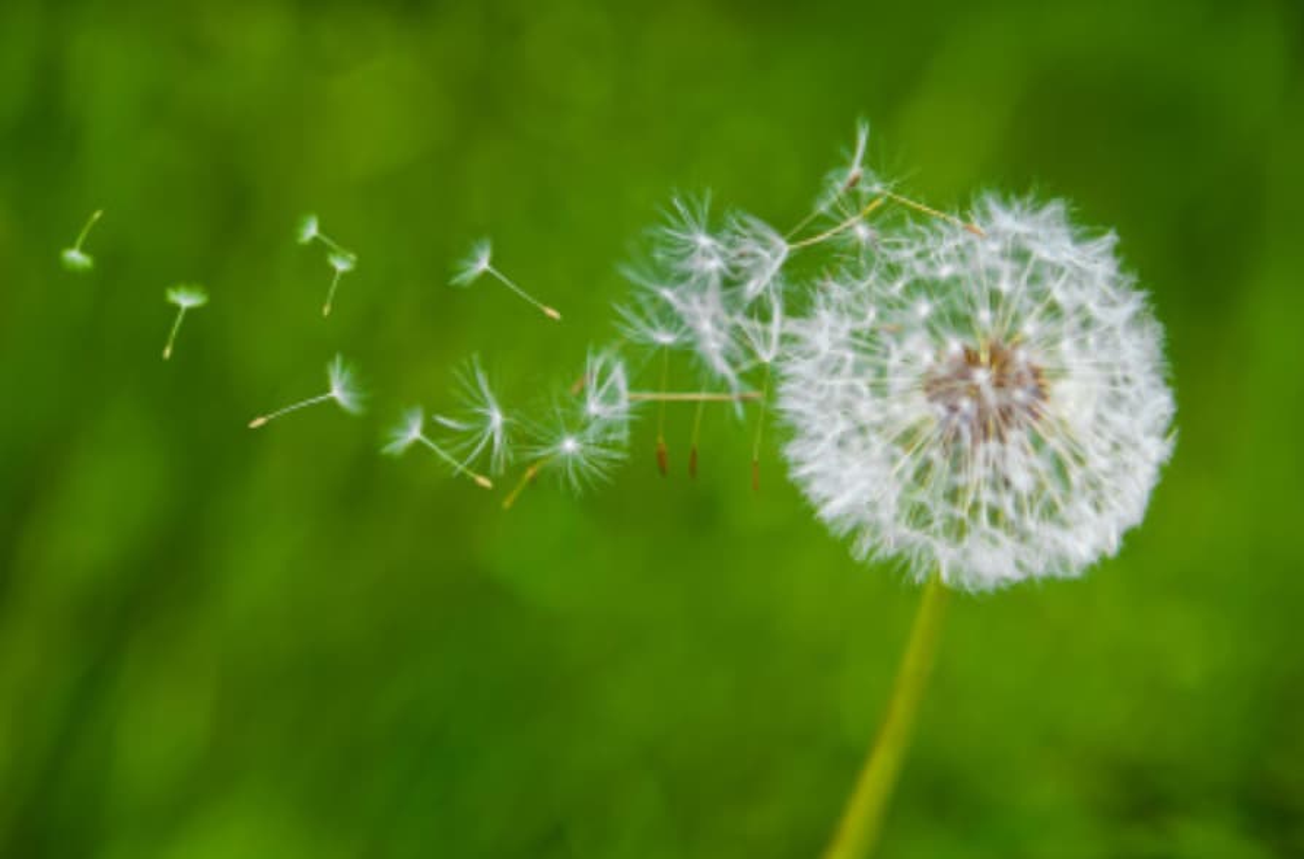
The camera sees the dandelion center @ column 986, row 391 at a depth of 206 mm.
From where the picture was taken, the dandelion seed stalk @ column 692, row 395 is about 204 mm away.
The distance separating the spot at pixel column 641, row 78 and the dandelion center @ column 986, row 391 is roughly 102 mm.
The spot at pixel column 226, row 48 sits 279 mm from the camera.
